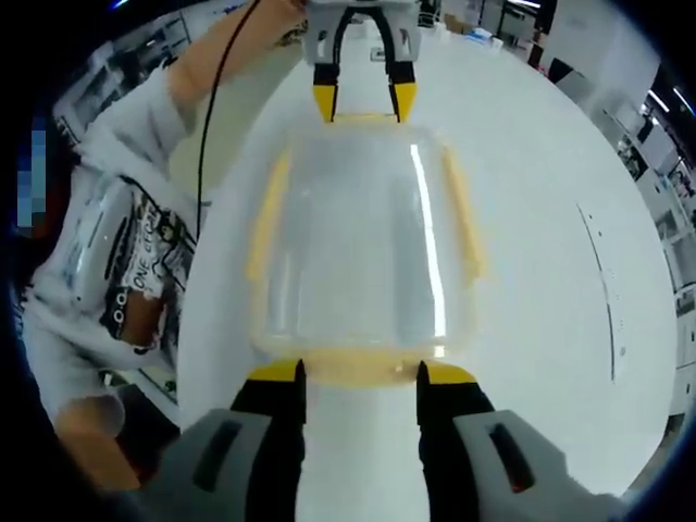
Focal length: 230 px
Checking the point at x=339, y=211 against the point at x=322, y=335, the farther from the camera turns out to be the point at x=339, y=211.
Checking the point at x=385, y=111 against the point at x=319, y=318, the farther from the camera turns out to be the point at x=385, y=111.
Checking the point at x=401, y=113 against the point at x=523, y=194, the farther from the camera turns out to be the point at x=523, y=194.
